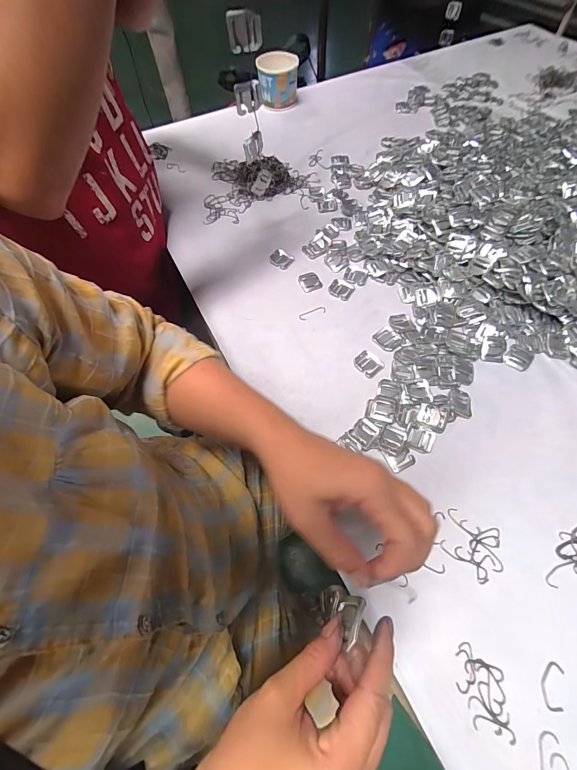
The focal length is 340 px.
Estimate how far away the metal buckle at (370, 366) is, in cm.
45.8
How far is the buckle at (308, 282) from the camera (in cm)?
53.1
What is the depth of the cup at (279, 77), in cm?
75.2
